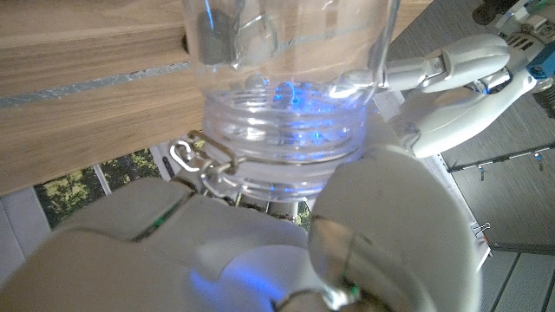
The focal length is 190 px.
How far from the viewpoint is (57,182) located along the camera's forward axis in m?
0.442

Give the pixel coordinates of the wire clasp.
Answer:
(204, 165)

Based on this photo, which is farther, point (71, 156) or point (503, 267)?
point (503, 267)

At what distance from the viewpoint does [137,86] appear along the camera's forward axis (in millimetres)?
330

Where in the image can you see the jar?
(286,87)

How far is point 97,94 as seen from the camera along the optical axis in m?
0.304

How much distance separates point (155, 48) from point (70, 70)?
4.16 inches

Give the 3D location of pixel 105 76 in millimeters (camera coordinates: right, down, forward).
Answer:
(-258, -117, 286)

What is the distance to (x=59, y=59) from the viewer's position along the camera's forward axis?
0.237 meters

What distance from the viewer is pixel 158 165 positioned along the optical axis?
0.514 meters

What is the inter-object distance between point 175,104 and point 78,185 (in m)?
0.296

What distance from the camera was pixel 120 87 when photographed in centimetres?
31.5

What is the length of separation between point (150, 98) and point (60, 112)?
12.3cm

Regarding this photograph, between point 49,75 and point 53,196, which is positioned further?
point 53,196

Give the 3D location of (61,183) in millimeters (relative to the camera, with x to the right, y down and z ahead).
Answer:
(-501, 43, 444)

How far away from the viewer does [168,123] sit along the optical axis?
471 millimetres

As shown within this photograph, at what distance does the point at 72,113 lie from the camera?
0.313m

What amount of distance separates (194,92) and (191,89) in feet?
0.036

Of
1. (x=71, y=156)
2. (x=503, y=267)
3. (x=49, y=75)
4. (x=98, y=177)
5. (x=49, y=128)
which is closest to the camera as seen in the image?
(x=49, y=75)
